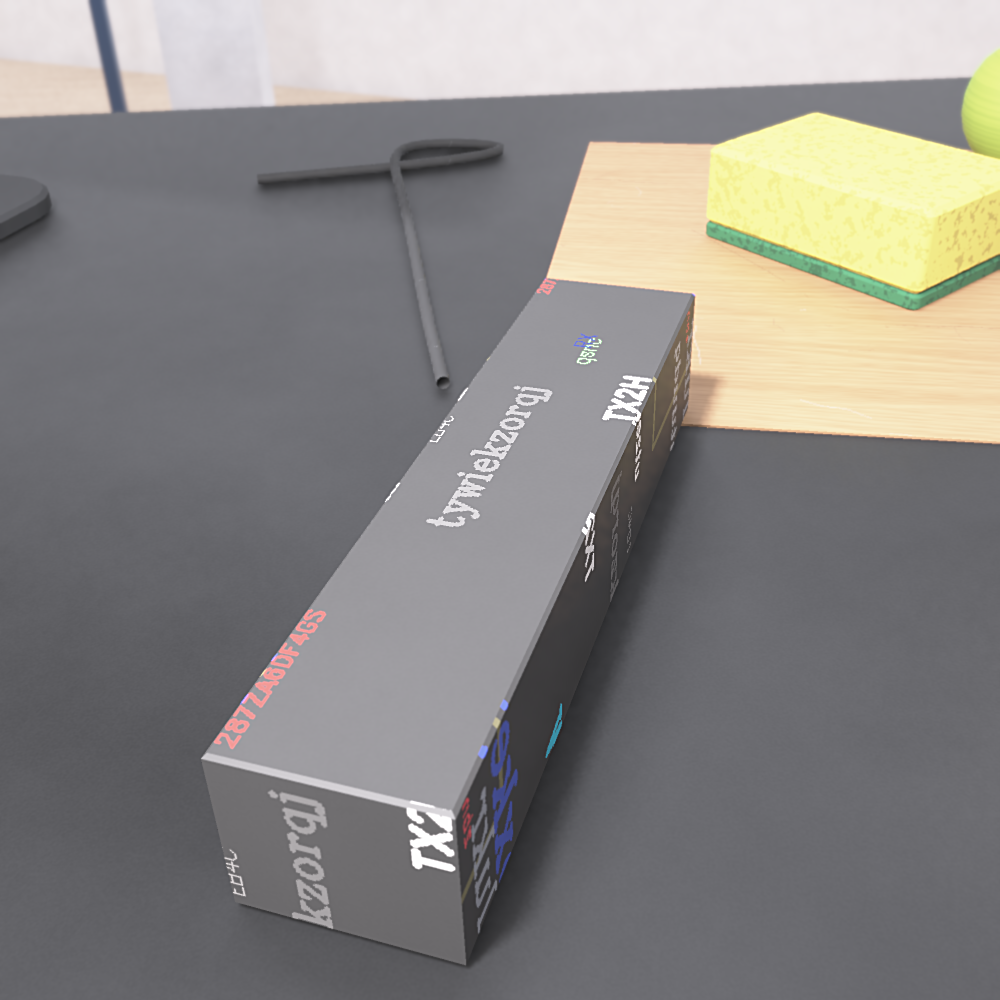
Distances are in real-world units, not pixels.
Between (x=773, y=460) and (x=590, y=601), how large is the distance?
10.2cm

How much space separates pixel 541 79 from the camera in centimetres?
320.9

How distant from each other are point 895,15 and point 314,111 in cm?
253.7

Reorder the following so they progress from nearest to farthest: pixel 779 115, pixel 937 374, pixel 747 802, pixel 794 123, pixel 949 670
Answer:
pixel 747 802 < pixel 949 670 < pixel 937 374 < pixel 794 123 < pixel 779 115

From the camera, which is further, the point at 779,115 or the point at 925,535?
the point at 779,115

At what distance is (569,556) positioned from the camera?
9.43 inches

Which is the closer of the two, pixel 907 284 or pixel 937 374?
pixel 937 374

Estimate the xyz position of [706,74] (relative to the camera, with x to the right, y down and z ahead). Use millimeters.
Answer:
(520, -1072, 3024)

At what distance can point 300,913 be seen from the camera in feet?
0.701

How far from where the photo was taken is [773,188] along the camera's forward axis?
440 mm

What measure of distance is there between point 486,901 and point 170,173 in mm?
441

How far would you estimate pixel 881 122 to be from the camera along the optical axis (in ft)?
1.947

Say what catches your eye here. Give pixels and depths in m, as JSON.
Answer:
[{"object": "sponge", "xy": [859, 207], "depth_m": 0.414}]

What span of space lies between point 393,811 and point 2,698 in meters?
0.122

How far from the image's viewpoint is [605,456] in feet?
0.886

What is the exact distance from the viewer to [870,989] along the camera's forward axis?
202 mm

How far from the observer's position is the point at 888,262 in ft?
1.356

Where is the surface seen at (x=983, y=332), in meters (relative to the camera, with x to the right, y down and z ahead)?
(0.161, -0.056, 0.400)
